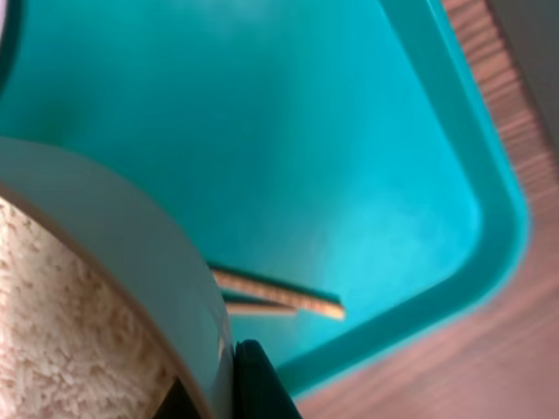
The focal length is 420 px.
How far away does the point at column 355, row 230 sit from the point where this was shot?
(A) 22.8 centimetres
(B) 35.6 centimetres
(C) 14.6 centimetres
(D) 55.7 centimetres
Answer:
A
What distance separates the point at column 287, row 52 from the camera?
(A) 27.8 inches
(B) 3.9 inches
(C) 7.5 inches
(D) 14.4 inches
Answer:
C
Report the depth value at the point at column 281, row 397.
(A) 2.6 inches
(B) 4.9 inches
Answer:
A
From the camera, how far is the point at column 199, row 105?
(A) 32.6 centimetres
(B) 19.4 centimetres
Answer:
B
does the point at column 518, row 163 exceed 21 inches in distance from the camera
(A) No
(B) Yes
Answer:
A
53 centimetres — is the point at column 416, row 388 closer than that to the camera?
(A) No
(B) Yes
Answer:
B
